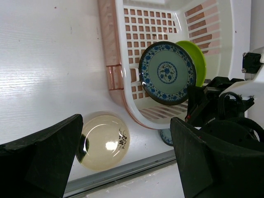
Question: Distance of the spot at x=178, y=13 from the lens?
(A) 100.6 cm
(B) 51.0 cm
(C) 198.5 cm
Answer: (B) 51.0 cm

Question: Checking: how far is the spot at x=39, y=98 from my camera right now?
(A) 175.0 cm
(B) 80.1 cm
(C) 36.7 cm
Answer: (C) 36.7 cm

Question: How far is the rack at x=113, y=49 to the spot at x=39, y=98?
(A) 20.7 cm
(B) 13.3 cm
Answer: (A) 20.7 cm

